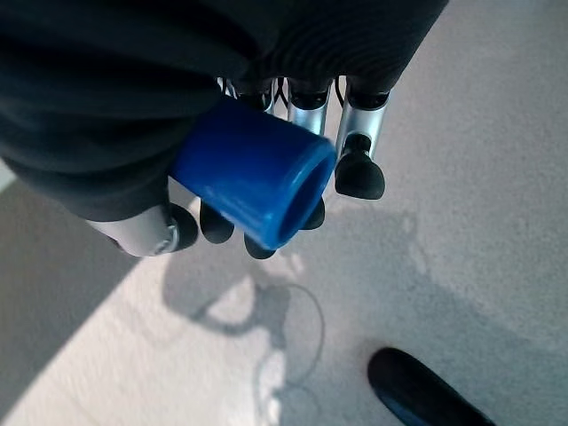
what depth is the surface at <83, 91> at About 1.7 inches from the camera.
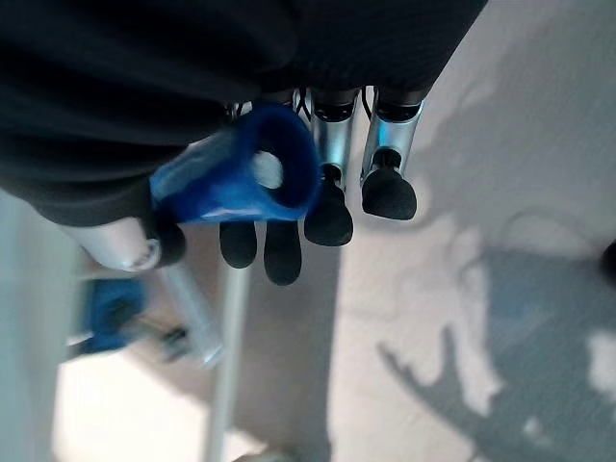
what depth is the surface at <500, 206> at About 17.3 inches from the camera.
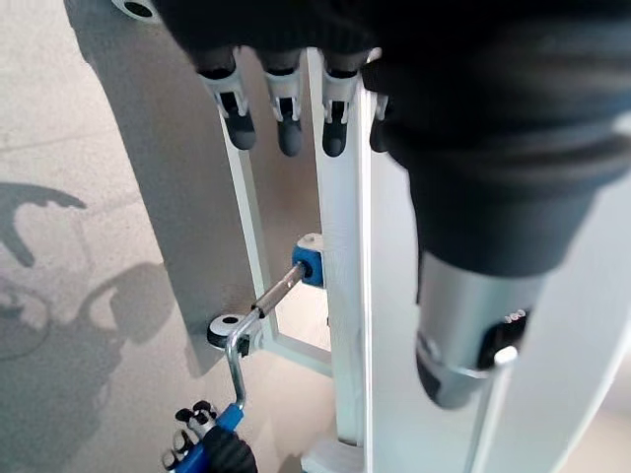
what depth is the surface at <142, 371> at About 24.2 inches from the camera.
